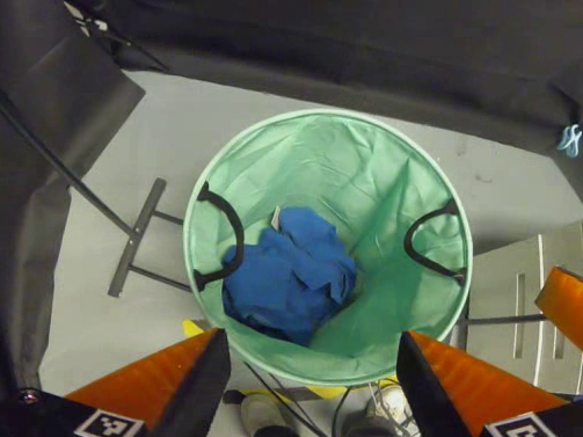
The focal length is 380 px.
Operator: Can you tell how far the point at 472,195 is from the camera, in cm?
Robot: 98.0 cm.
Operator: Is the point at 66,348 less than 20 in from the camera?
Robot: No.
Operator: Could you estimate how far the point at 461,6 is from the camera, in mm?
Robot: 575 mm.
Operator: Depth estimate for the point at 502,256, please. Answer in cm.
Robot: 65.9 cm.
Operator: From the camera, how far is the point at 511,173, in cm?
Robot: 102.0 cm.
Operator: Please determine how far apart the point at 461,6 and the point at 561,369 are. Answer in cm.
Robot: 79.5 cm.
